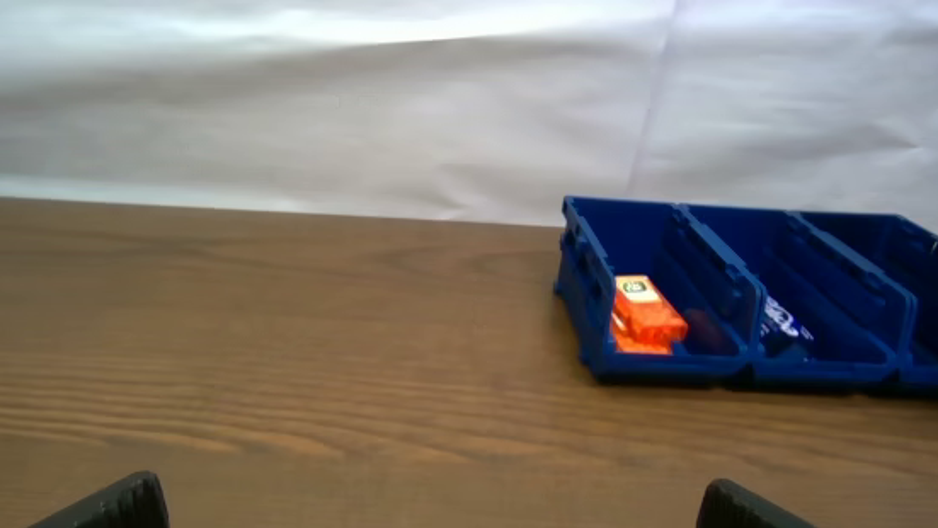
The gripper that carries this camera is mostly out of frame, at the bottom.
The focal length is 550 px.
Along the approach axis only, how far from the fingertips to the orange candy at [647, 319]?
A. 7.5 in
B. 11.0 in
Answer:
B
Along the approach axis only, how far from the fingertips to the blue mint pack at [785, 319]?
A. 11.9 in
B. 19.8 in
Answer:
A
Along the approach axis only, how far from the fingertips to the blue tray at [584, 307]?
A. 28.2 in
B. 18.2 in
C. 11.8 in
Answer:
C
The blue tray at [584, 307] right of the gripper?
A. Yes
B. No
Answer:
A
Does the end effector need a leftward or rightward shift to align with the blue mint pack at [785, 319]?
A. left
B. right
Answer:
B
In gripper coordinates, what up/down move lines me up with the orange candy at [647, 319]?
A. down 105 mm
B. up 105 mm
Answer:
A
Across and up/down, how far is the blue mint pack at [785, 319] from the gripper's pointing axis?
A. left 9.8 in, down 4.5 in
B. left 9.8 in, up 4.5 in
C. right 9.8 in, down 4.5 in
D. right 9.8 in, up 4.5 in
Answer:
C
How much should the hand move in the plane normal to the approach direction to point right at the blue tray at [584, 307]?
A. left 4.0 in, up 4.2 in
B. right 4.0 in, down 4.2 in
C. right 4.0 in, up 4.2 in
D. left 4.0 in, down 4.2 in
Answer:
B
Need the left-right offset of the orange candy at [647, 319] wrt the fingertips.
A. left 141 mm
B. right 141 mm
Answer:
B
